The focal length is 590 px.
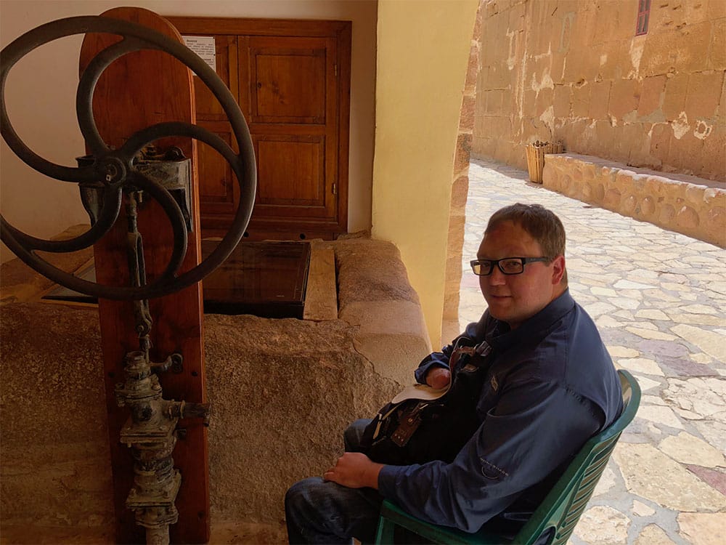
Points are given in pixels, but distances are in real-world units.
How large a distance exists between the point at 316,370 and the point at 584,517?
136 cm

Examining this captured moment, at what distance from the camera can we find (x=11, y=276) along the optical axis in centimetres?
287

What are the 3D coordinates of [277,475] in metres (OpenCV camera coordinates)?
(-0.32, 0.76, 2.22)

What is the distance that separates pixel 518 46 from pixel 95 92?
14.2 meters

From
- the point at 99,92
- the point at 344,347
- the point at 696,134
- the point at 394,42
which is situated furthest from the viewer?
the point at 696,134

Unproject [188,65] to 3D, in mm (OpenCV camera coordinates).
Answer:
(-402, -476, 1362)

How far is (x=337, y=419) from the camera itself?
2.17 meters

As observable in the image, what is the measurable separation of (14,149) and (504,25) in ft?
51.0

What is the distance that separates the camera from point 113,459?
6.47 feet

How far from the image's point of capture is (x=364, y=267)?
10.0ft

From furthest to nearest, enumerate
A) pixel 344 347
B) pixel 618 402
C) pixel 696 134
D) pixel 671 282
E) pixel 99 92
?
pixel 696 134, pixel 671 282, pixel 344 347, pixel 99 92, pixel 618 402

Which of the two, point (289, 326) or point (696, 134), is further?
point (696, 134)

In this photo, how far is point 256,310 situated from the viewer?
2.47m

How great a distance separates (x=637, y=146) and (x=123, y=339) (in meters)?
10.0

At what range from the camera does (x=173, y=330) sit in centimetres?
181

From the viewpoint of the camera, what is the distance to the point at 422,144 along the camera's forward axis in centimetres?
349

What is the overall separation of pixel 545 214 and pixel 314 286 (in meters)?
1.52

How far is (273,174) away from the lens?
378cm

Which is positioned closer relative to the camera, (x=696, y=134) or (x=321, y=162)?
(x=321, y=162)

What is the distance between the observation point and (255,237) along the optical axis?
3820 millimetres

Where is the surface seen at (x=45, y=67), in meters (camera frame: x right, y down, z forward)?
(-1.91, -1.24, 3.56)

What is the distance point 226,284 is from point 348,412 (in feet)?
3.13

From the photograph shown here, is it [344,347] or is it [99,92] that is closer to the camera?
[99,92]
